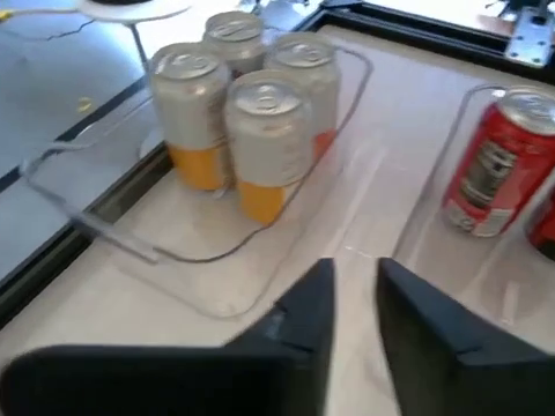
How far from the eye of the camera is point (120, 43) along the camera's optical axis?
2.33 m

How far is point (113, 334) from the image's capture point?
29.5cm

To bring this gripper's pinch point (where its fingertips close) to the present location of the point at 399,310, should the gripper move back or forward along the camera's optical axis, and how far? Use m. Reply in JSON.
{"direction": "back", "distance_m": 0.032}

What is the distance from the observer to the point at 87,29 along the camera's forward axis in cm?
244.9

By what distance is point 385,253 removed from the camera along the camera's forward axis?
32.9 centimetres

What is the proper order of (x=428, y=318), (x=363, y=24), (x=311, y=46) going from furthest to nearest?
1. (x=363, y=24)
2. (x=311, y=46)
3. (x=428, y=318)

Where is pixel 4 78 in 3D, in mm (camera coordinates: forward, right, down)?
(2125, -1455, -695)

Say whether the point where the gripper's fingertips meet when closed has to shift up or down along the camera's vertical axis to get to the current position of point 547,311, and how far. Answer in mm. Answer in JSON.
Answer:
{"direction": "down", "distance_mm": 65}

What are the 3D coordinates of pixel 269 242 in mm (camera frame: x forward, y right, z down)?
(340, -6, 31)

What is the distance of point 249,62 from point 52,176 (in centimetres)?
23.6

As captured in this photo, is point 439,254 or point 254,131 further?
point 439,254

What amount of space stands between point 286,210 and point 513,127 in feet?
0.66

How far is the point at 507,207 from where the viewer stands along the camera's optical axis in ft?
0.95

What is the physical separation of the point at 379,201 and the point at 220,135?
16.6 cm

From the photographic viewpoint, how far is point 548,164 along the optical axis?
0.820ft

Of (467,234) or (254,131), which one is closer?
(254,131)

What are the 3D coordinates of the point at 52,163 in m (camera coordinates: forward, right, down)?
(0.415, -0.236, -0.047)

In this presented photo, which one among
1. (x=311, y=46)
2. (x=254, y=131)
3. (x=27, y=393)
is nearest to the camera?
(x=27, y=393)

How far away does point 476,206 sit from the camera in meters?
0.30

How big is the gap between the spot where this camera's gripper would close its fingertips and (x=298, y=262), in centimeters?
22.0

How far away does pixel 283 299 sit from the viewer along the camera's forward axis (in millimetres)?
77

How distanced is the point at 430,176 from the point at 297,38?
0.640ft

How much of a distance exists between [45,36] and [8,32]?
0.23 metres

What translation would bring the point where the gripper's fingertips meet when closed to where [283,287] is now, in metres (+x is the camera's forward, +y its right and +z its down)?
(0.204, -0.014, 0.046)

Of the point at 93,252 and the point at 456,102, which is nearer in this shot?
the point at 93,252

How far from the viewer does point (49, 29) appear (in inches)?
96.80

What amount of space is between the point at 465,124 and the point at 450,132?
2.8 centimetres
